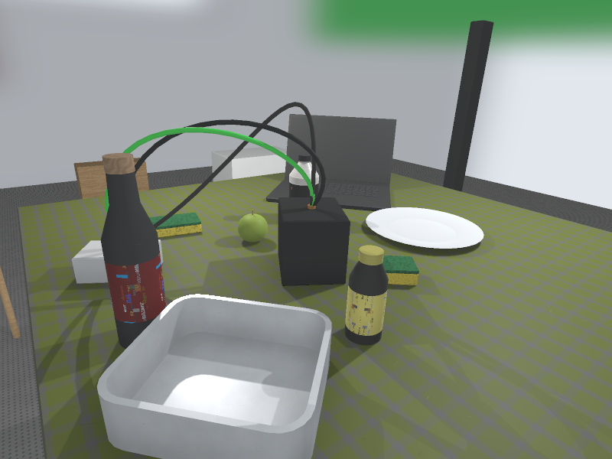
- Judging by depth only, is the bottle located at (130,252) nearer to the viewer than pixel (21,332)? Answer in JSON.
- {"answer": true}
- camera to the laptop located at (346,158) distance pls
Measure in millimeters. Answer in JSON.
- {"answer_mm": 1189}
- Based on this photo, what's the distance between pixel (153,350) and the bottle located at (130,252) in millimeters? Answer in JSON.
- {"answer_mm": 111}
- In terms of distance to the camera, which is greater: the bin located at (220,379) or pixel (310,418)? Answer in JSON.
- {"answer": "bin located at (220,379)"}
